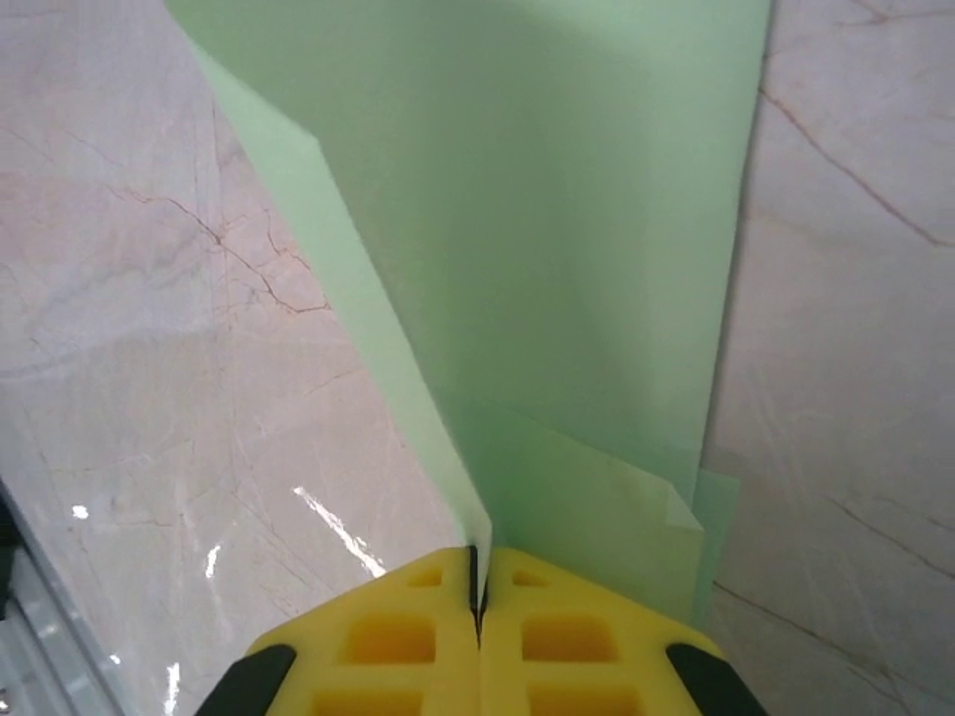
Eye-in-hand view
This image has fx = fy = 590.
Does the direction the gripper faces take it within 3 centimetres of the paper at <502, 179>? (Y/N)
=> N
How far must I push the gripper forward so the fingertips line up with the paper at <502, 179> in centimeters? Leave out the unit.
=> 2.7
